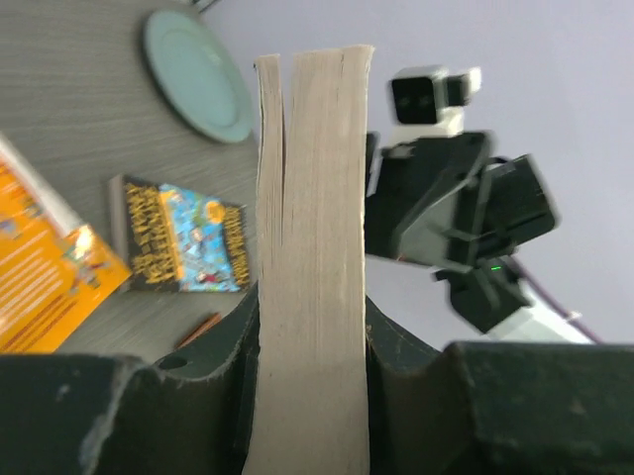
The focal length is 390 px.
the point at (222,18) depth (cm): 72.9
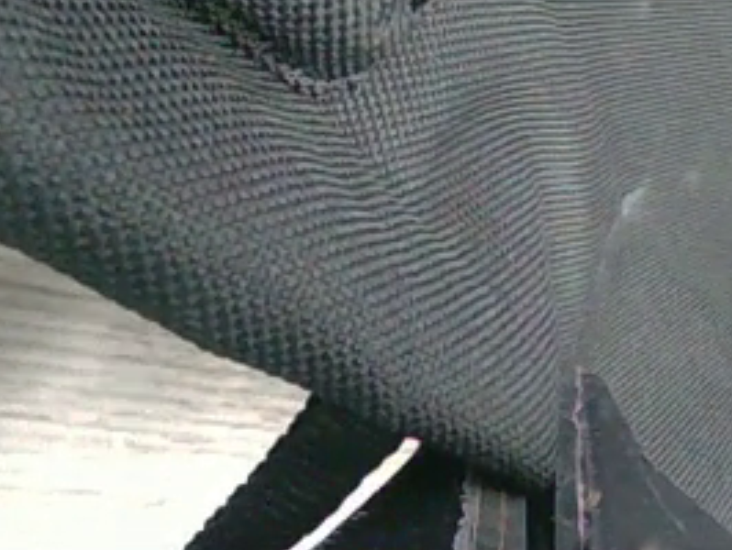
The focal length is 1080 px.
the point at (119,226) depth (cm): 9.7
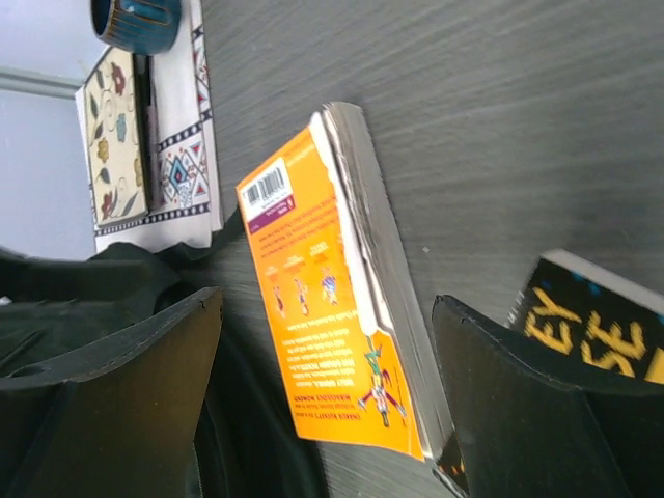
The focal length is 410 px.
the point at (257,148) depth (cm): 32.3
